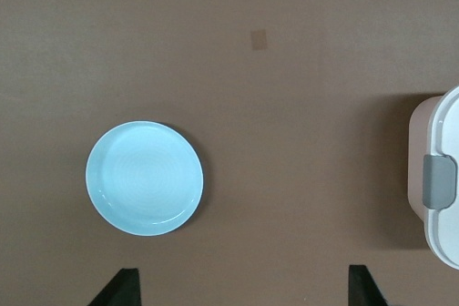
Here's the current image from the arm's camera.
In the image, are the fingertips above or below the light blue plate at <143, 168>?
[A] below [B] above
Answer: A
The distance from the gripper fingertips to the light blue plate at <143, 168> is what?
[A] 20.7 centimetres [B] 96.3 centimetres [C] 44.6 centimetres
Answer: C
